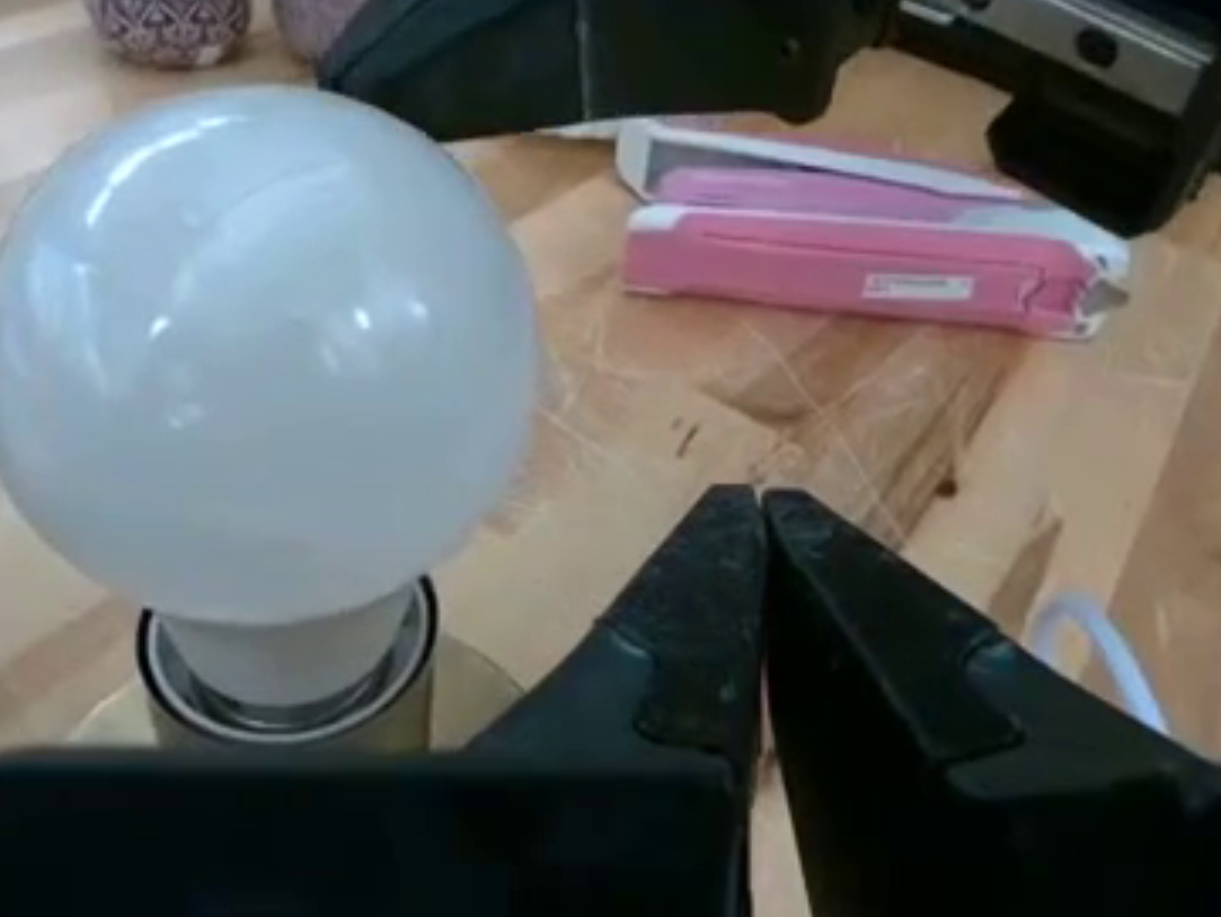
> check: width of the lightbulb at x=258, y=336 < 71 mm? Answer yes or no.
Yes
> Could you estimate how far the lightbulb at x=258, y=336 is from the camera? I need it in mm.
97 mm
